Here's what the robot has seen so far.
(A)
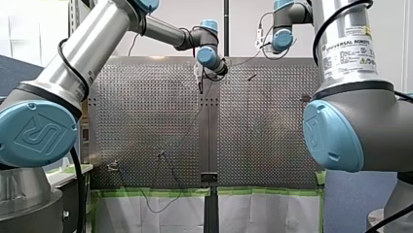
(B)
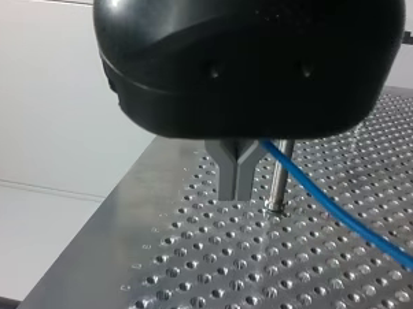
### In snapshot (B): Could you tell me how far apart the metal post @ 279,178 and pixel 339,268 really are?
8.1 cm.

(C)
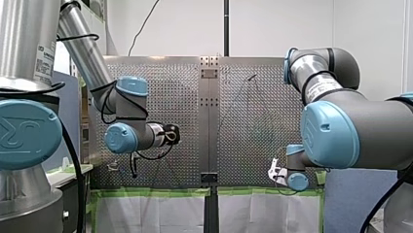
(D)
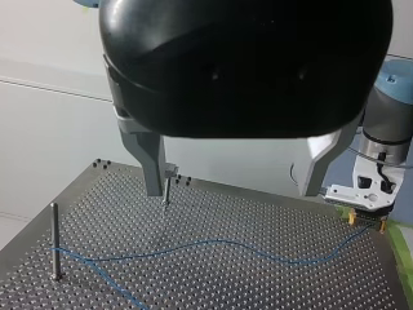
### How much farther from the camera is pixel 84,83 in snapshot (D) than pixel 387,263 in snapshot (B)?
139.6 cm.

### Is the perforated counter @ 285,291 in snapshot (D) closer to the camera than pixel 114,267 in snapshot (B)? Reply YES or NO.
NO.

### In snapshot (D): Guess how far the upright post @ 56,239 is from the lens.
67.0 cm.

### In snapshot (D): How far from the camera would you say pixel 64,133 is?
166.7 cm.

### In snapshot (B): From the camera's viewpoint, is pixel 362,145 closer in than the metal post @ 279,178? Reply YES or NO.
NO.

